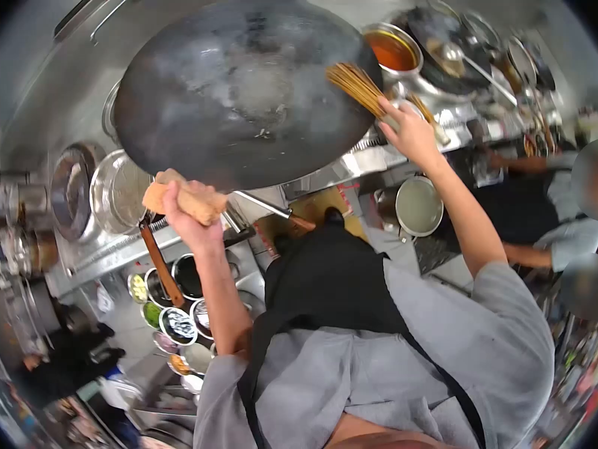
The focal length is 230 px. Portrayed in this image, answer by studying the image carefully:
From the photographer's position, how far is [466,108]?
31.06 inches

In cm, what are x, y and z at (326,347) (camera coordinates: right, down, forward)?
(3.0, 13.0, 21.8)

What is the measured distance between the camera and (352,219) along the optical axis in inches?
59.84

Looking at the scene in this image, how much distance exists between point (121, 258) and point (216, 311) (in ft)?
2.508

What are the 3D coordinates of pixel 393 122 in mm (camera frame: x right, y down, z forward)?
(196, -212, 414)

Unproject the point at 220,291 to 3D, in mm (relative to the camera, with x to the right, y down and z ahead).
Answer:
(-131, 112, 360)

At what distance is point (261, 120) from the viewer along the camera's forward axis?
2.119ft

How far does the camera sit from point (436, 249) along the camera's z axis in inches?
62.71

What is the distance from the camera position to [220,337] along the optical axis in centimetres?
36.7

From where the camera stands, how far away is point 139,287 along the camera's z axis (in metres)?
0.740

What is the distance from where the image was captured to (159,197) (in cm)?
30.4

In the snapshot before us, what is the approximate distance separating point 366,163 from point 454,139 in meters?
0.422

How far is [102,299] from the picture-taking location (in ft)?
4.440

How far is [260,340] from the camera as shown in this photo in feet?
0.781

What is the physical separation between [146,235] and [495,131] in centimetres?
155.4
